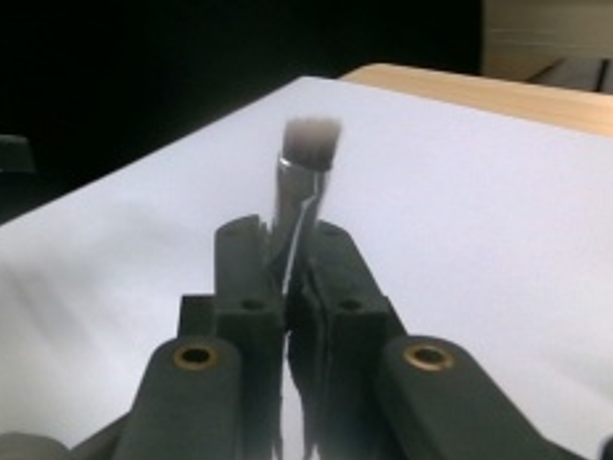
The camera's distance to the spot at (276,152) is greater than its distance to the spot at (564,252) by 8 in.
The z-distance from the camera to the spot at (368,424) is 3 in.
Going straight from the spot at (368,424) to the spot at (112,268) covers 15 in.
